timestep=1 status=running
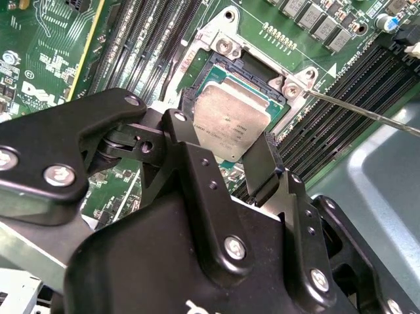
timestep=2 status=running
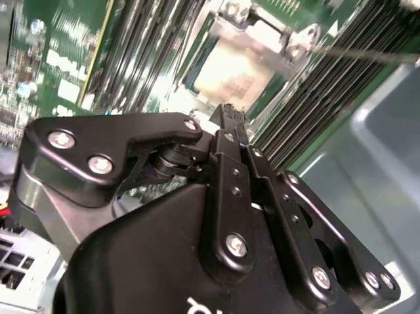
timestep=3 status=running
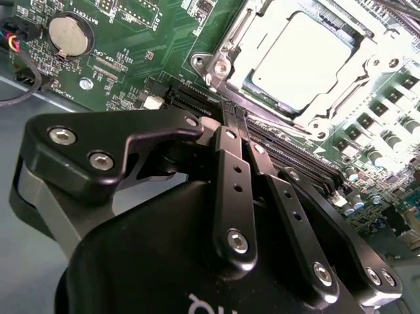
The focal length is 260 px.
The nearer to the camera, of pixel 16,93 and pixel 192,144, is pixel 192,144.
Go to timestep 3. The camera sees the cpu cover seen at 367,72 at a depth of 14.2 centimeters.
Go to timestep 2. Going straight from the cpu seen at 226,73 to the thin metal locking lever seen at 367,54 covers 9.1 centimeters.
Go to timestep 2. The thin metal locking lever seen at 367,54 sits 16.5 centimeters from the camera.
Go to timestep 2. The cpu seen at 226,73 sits 16.7 centimeters from the camera.
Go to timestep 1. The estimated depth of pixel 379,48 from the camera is 13.5 centimeters.
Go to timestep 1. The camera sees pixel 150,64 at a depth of 14.5 centimeters.
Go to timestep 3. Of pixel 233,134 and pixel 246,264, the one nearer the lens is pixel 246,264.
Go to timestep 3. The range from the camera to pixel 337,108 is 15.7 centimeters.
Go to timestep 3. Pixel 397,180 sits 19.6 centimeters from the camera.
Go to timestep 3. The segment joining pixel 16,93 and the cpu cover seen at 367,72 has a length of 20.0 centimeters.
